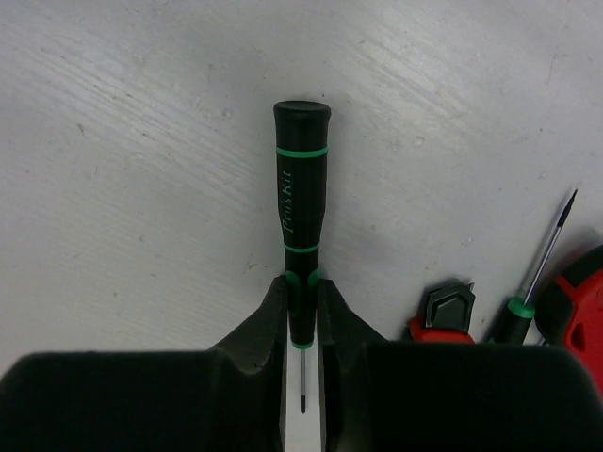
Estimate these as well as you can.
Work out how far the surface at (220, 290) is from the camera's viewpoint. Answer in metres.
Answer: 0.151 m
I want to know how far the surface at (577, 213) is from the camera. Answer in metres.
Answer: 0.136 m
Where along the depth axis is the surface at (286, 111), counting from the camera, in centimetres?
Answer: 10.4 cm
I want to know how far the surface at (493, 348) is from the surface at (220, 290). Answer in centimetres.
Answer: 12.9 cm
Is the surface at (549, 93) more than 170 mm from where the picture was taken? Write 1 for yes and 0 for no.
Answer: 0
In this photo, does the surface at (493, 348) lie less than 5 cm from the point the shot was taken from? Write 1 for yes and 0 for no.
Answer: 1
